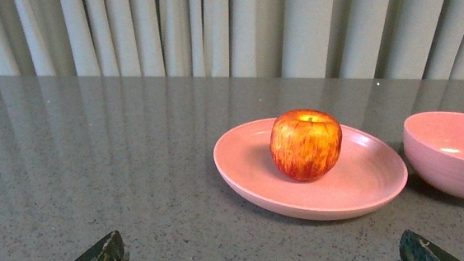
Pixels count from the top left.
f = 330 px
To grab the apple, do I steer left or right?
Right

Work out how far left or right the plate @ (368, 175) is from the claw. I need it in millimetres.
Right by 143 mm

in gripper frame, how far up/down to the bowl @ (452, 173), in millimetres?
Down by 80 mm

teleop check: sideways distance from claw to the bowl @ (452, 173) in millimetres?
Right by 191 mm

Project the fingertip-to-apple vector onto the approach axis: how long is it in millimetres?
198 mm

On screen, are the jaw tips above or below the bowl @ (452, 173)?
Below

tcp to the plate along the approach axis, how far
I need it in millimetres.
218 mm

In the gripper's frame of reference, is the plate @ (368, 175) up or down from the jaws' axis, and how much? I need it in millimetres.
Down by 113 mm

